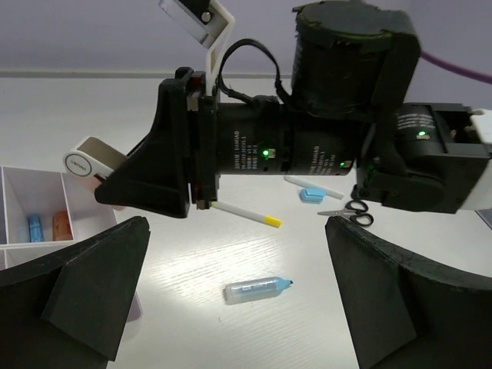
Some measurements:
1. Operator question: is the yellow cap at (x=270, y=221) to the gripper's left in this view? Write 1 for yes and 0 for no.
0
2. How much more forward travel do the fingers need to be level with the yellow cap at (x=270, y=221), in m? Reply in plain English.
To be level with the yellow cap at (x=270, y=221), the gripper must still advance 0.194 m.
